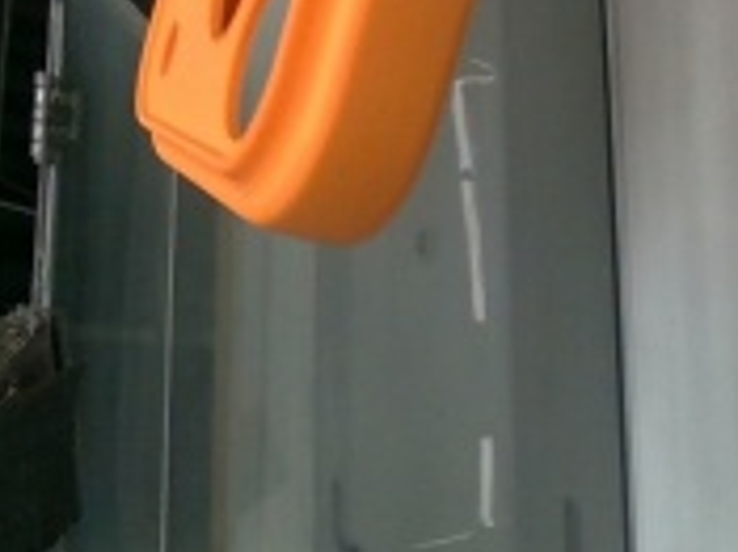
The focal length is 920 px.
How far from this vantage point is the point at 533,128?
0.761 ft

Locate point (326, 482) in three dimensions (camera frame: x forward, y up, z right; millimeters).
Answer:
(328, -74, -14)

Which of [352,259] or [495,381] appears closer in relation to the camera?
[495,381]

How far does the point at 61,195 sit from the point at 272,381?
11.3 cm

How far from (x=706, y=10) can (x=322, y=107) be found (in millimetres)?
133

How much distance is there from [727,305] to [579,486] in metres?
0.057

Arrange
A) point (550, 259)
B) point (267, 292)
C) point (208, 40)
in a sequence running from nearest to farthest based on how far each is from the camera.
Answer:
point (208, 40)
point (550, 259)
point (267, 292)

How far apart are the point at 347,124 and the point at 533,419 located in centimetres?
15.6

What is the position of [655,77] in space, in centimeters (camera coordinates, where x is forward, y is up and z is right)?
(19.4, 4.3, 6.2)

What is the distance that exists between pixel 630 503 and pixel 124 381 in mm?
189

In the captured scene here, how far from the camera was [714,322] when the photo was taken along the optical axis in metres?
0.175

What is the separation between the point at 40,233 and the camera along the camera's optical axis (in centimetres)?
31.6

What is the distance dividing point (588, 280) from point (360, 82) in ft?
0.455

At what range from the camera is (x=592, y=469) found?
20.1 cm

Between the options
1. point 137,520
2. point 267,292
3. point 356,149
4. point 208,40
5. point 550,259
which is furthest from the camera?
point 267,292

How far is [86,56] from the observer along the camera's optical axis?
0.327 m

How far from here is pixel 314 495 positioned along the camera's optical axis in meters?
0.337

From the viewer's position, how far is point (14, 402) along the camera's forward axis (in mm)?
81

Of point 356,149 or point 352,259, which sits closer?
point 356,149

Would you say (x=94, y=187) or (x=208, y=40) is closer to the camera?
(x=208, y=40)

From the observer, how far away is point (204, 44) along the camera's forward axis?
0.110m

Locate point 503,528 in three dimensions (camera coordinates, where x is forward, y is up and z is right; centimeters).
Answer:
(23.1, -6.5, 3.5)

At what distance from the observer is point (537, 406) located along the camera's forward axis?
22.1 cm
